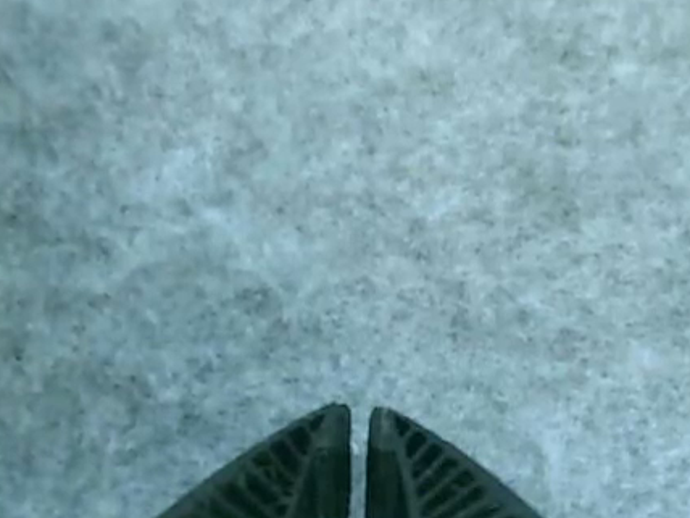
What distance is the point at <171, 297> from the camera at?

138 mm

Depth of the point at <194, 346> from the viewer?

136 mm

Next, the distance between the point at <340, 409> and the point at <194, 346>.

32 mm

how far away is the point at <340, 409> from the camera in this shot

120 mm

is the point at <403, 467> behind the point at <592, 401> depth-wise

nope

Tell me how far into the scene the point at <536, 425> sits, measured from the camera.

130 mm

